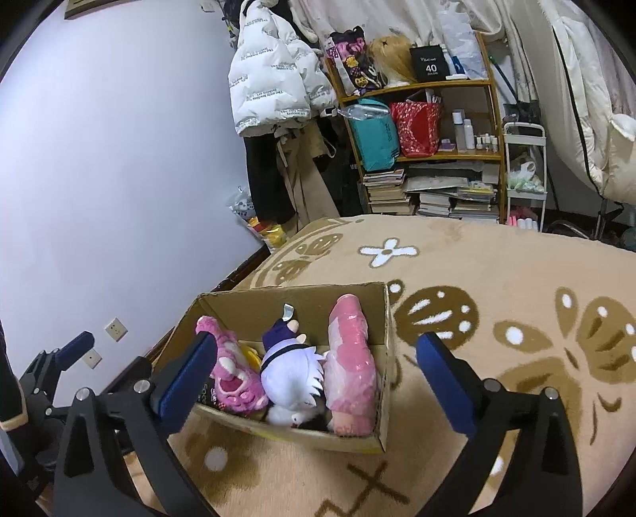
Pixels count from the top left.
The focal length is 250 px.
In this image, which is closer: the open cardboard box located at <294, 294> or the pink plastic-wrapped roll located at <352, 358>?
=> When the open cardboard box located at <294, 294> and the pink plastic-wrapped roll located at <352, 358> are compared by distance to the camera, the closer is the pink plastic-wrapped roll.
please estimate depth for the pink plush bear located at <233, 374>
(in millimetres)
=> From the lens, the pink plush bear located at <233, 374> is about 204 millimetres away.
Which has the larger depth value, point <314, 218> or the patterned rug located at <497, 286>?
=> In terms of distance to the camera, between point <314, 218> and the patterned rug located at <497, 286> the larger belongs to point <314, 218>.
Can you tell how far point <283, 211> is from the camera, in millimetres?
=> The range from the camera to point <283, 211> is 1167 millimetres.
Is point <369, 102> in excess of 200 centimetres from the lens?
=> nope
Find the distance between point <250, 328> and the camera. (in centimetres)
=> The depth of point <250, 328> is 32.7 centimetres.
